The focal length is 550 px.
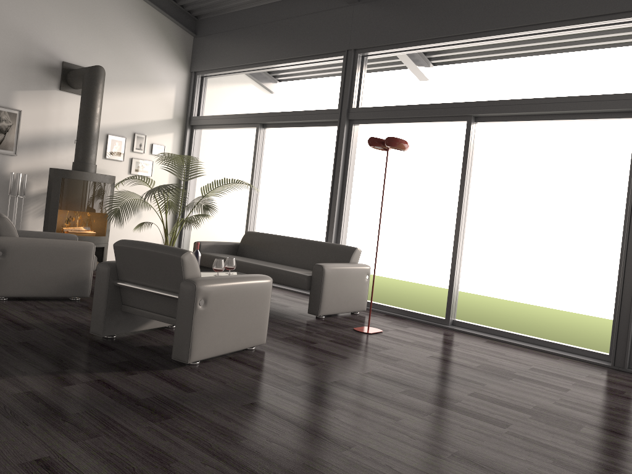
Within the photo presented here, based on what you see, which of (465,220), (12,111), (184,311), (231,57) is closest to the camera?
(184,311)

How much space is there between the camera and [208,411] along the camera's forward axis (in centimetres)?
270

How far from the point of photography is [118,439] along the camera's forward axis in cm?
229

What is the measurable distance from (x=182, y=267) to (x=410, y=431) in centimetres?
167

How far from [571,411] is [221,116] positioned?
6.35 metres

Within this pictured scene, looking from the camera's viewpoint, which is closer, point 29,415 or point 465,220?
point 29,415

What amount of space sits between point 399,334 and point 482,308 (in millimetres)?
2765

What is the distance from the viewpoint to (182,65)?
8667mm

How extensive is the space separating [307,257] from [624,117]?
345 centimetres

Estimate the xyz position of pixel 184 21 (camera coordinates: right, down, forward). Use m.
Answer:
(-2.07, -3.06, 8.62)

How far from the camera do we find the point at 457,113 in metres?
5.74

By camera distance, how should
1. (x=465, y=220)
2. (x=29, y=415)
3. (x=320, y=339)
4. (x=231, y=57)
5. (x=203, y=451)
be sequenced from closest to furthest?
(x=203, y=451), (x=29, y=415), (x=320, y=339), (x=465, y=220), (x=231, y=57)

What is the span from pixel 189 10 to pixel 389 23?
12.3 feet

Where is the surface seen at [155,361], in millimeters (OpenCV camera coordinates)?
(-1008, 912, 3428)

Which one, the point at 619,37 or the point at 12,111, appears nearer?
the point at 619,37

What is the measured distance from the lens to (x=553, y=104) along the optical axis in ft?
16.8

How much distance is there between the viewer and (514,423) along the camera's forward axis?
9.90 ft

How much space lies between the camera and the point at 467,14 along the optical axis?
5.70m

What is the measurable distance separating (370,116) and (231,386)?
4144 mm

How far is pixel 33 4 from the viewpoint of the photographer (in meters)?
6.93

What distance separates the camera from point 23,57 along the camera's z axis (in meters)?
6.90

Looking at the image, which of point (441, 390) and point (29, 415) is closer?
point (29, 415)

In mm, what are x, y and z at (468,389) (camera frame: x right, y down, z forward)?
(988, 1129, 3551)
